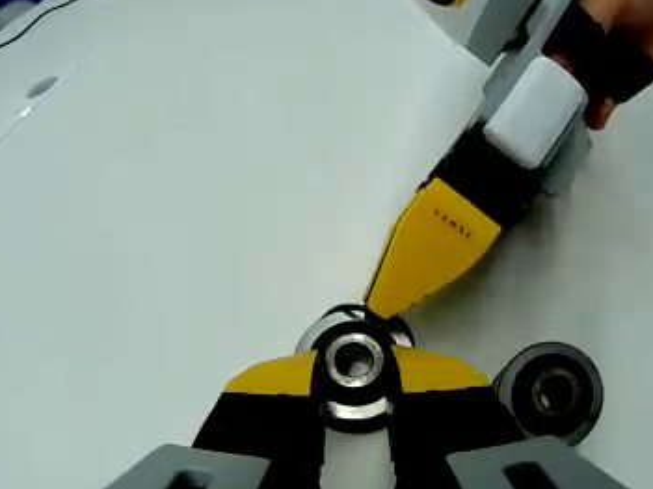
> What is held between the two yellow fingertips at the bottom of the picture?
A round black and silver part.
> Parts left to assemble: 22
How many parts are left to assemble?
There are 22 parts left to assemble.
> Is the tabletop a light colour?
Yes, it is.
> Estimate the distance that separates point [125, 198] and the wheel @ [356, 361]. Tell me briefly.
The distance of point [125, 198] from the wheel @ [356, 361] is about 16.7 centimeters.
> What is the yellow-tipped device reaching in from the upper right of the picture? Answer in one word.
Gripper
